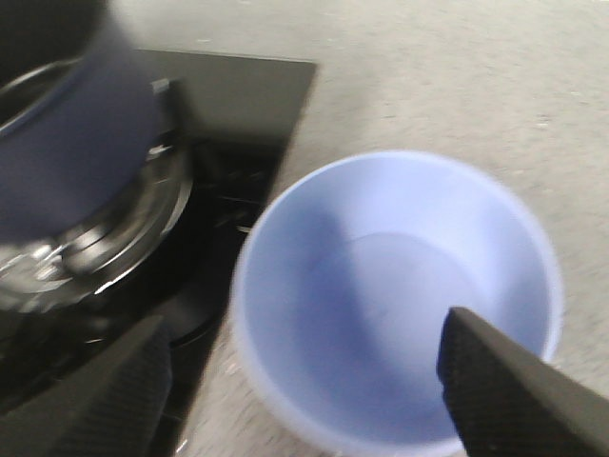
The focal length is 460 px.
Question: gripper to the light blue bowl near (400, 287): go left or go right?
a. right
b. left
Answer: a. right

Question: If I'm looking through this camera, how far away is the light blue bowl near (400, 287)?
a. 11 inches
b. 16 inches
Answer: a. 11 inches

Question: If I wanted my jaws lined up with the pot near (77, 143), how far would I slide sideways?
a. 5 inches right
b. 5 inches left
Answer: b. 5 inches left

Question: From the fingertips, how far forward (along the gripper axis) is the pot near (77, 143)?
a. 11 inches
b. 3 inches
c. 21 inches
d. 5 inches
Answer: d. 5 inches

Question: vertical offset of the pot near (77, 143) from the tool axis in the gripper's frame?
a. 1 inch down
b. 1 inch up
Answer: b. 1 inch up

